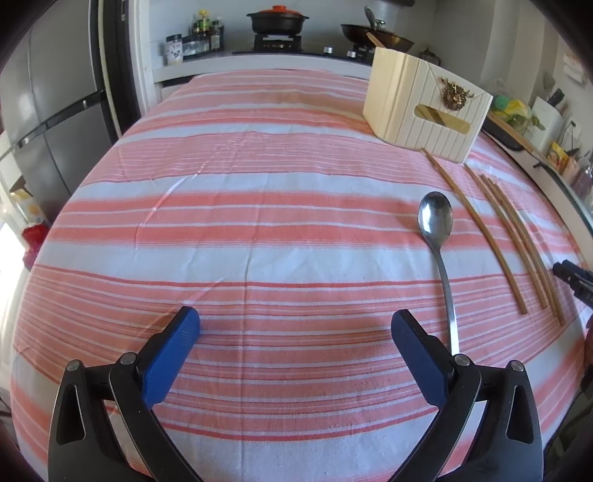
Q1. At what distance from the camera does the spot at (308, 296) appear? Tell me briefly.
A1. It's about 12.2 centimetres away.

Q2. the depth at the spot at (229, 281)? Tell me briefly.
A2. Looks like 12.3 centimetres.

Q3. Checking: how far is the spot at (229, 281) from the spot at (308, 296)? Tell me briefly.
A3. Close to 4.4 centimetres.

Q4. Which is closer to the camera if you compare the spot at (142, 299) and the spot at (296, 67)? Tell me briefly.
A4. The spot at (142, 299) is closer.

Q5. please estimate depth for the spot at (173, 270)
Tell me briefly.
A5. The camera is 12.3 centimetres from the spot at (173, 270).

